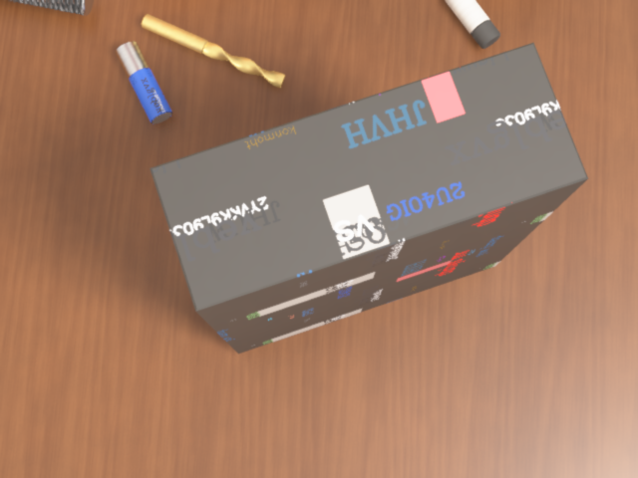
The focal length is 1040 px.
The 3D distance between the box at <369, 198> and point <128, 365> comes to 256 mm.
Looking through the camera, the box at <369, 198> is about 397 mm away.
From the viewpoint of this photo, point <130, 51> is 620 mm away.
